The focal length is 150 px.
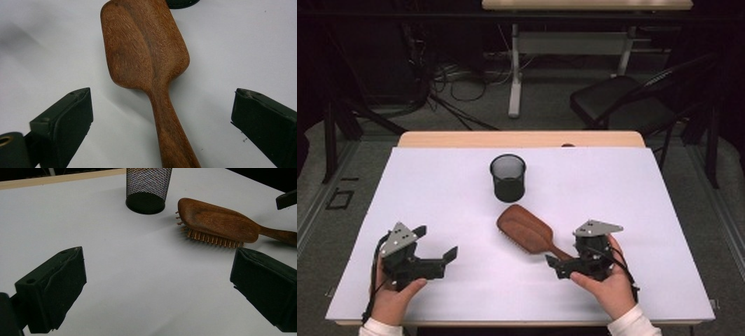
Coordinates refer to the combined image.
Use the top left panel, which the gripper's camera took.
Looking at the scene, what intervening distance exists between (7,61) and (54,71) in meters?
0.093

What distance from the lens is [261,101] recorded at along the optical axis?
0.073 m

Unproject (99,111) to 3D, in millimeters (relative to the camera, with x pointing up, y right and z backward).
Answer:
(-29, -53, -165)

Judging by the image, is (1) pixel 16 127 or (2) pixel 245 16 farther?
(2) pixel 245 16

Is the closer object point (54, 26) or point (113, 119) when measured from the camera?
point (113, 119)

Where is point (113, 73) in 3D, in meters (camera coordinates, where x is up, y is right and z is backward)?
(0.010, -0.033, -0.147)

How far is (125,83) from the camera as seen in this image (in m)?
0.141

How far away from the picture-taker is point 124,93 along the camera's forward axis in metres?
0.172

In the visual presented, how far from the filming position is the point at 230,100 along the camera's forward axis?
0.149 m

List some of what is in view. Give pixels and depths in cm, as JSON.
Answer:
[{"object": "handle", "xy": [171, 134], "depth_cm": 11.7}]

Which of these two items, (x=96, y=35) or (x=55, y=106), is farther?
(x=96, y=35)

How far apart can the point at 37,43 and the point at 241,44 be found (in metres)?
0.301

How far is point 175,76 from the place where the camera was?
14.0 cm

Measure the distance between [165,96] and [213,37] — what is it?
12.1cm

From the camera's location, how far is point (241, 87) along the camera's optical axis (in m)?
0.155

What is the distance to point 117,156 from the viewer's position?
137mm

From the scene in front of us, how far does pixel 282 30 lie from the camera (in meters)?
0.186

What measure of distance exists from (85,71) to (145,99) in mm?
92
